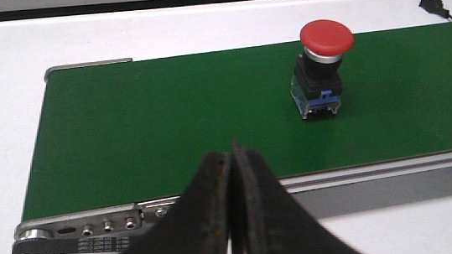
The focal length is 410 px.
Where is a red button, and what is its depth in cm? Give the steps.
Position in the image: (327, 38)
Opposite edges: (300, 37), (353, 37)
Span in pixels = 353 - 300 = 53 px
Real span ≈ 3.6 cm
Distance = focal length · real span / span in pixels = 410 · 3.6 / 53 = 27.8 cm
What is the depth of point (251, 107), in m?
0.347
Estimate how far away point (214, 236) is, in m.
0.073
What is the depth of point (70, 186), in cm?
29.3
